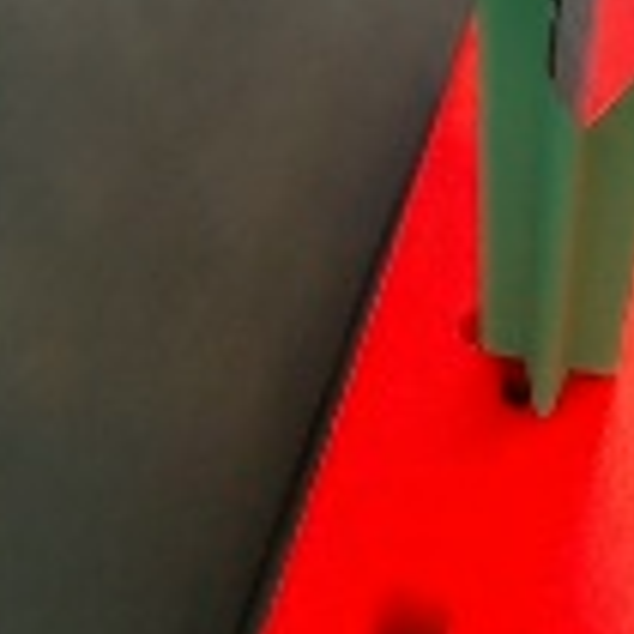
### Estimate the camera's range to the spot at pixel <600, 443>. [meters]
0.22 m from the camera.

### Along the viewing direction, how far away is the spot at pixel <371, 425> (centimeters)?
It's roughly 24 cm from the lens.

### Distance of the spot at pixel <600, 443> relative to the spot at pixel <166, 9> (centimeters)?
Somewhere around 16 cm.

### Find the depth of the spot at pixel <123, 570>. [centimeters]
I'd estimate 25 cm.

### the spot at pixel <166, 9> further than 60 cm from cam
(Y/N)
N

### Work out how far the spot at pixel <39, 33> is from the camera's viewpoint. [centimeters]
Somewhere near 26 cm.

